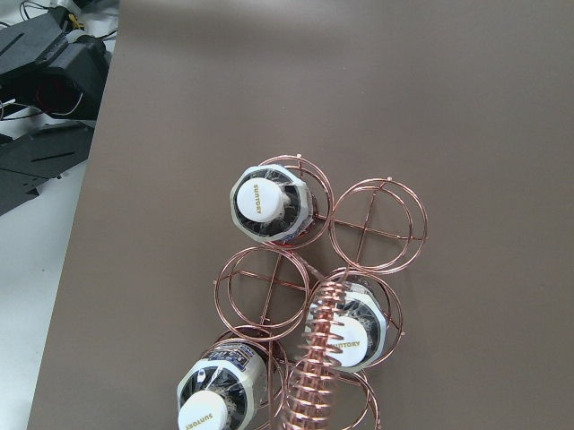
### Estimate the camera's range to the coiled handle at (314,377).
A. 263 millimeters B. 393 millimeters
A.

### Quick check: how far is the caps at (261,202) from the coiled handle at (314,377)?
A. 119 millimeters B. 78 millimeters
A.

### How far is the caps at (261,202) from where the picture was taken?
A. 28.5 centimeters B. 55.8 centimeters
A.

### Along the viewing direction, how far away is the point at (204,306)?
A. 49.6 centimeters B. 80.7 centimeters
A.

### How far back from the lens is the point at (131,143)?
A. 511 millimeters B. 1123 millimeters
A.

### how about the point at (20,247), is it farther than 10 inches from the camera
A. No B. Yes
B.

